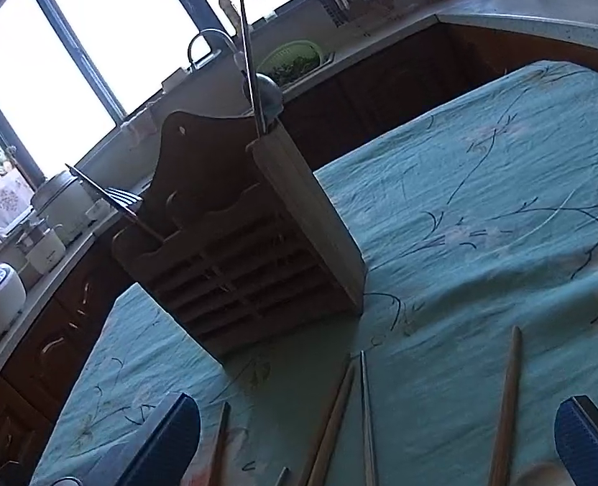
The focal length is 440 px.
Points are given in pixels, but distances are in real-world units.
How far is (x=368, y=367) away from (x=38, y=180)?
2363 mm

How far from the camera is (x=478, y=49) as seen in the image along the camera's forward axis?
0.860 m

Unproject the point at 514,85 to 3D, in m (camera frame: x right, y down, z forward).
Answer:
(0.238, -0.185, 0.439)

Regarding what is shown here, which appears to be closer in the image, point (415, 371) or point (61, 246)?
point (415, 371)

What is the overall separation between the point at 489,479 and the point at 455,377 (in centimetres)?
6.1

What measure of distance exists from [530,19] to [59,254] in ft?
5.341

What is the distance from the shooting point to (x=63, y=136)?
1994mm

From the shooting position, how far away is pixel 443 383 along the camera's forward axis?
0.200 meters

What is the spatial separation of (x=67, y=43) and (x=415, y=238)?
6.948ft

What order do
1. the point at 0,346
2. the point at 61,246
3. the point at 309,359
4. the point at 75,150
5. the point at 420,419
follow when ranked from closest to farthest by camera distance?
the point at 420,419, the point at 309,359, the point at 0,346, the point at 61,246, the point at 75,150

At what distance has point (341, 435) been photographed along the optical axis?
8.38 inches

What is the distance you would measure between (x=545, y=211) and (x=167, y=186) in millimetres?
268

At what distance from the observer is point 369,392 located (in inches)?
8.85

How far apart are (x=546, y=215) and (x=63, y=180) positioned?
6.177 ft

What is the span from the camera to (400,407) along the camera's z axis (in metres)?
0.204

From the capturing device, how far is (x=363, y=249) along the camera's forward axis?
13.79 inches

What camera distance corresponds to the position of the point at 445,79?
1134mm

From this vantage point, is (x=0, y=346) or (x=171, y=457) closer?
(x=171, y=457)

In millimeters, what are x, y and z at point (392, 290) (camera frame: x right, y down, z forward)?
(61, 31, 285)

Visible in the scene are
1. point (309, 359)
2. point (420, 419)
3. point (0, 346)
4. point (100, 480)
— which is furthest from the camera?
point (0, 346)

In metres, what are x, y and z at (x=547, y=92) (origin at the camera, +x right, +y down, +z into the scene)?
(0.249, -0.161, 0.386)

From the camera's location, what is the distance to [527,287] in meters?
0.211

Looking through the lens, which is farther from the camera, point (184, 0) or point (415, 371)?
point (184, 0)
